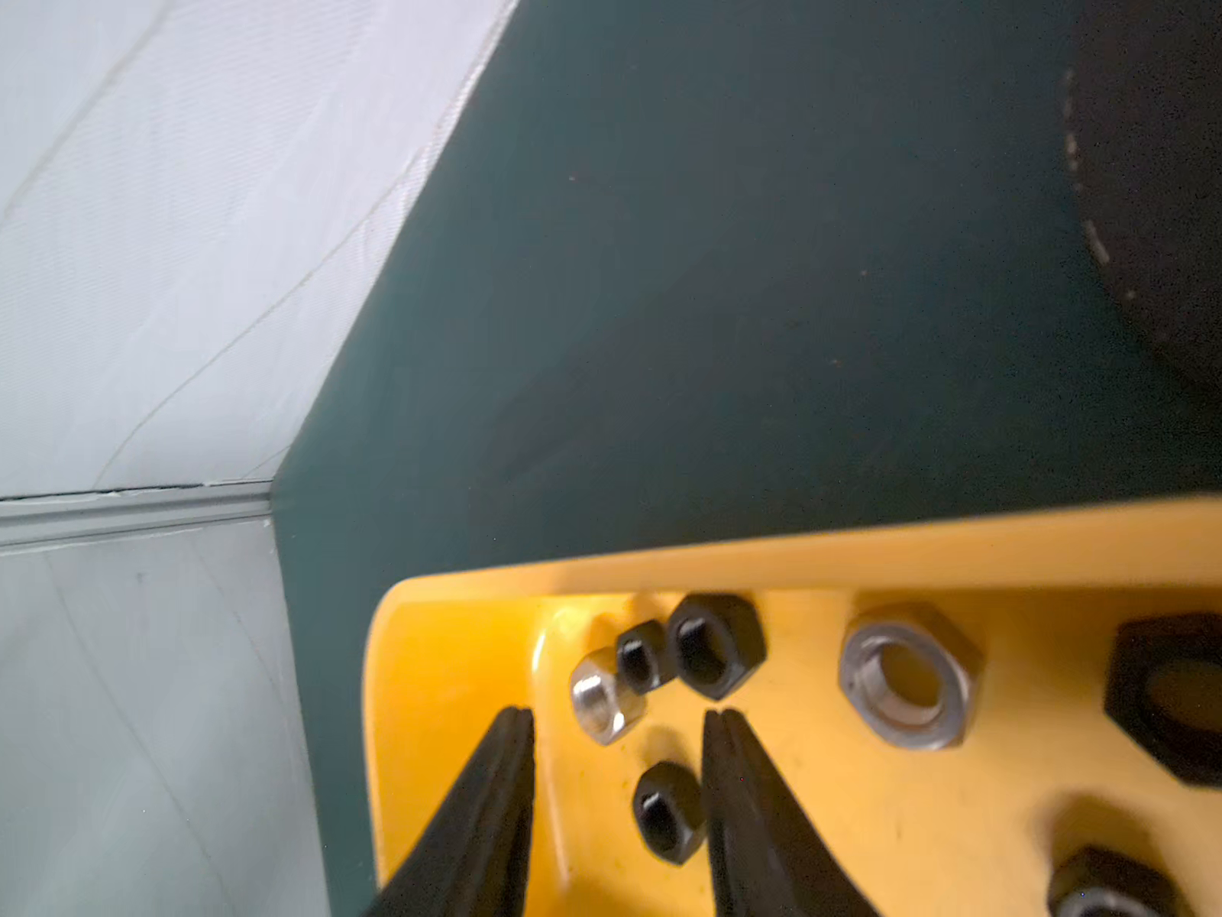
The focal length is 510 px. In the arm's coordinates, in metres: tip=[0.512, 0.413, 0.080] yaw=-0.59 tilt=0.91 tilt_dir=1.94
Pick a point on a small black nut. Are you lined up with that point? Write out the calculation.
Small black nut: at (666, 808)
Going straight down, the gripper lands at: (732, 676)
Error right in the image: about -0.025 m
Error up in the image: about -0.044 m
Image right, in the arm's axes = (cos(yaw), sin(yaw)) = (cos(-0.59), sin(-0.59)) = (0.831, -0.556)
Image up, in the arm's axes = (-sin(yaw), cos(yaw)) = (0.556, 0.831)
Move = error right * image right + error up * image up = -0.025 * (0.831, -0.556) + (-0.044) * (0.556, 0.831) = (-0.045, -0.023) m
New position = tip + move = (0.512, 0.413) + (-0.045, -0.023) = (0.467, 0.390) m
Length of the move = sqrt((-0.045)^2 + (-0.023)^2) = 0.051 m
Lined up (within 0.02 m)? 0.051 >= 0.02, so no
